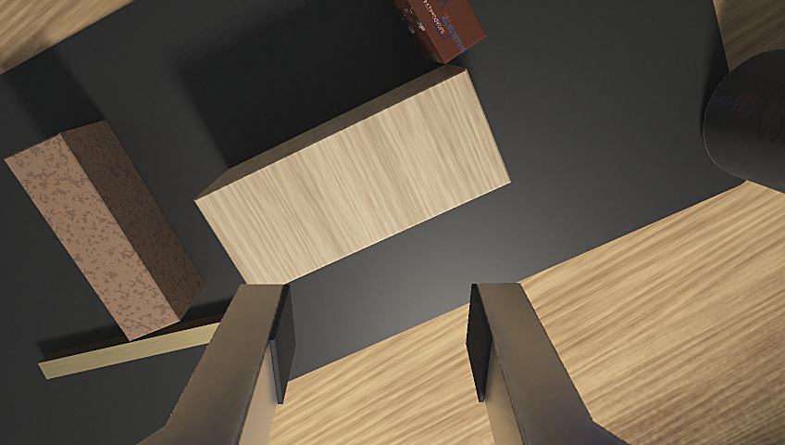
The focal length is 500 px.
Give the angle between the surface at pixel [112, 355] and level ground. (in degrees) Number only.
0
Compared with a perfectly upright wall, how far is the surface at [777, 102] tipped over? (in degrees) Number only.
0
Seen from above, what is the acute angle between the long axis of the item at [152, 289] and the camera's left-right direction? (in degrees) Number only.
68
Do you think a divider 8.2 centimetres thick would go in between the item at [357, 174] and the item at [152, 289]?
no
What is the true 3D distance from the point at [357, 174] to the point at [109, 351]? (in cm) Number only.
21.2
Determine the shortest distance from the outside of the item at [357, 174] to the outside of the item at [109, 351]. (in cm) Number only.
4.0
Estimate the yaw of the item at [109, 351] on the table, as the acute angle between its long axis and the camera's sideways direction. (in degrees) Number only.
13
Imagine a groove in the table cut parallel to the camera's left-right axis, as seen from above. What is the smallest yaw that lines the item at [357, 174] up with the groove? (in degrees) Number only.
25
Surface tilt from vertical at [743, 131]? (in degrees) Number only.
0
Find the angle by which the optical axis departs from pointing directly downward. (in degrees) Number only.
20
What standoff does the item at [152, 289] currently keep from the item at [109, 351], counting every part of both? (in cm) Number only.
1.8
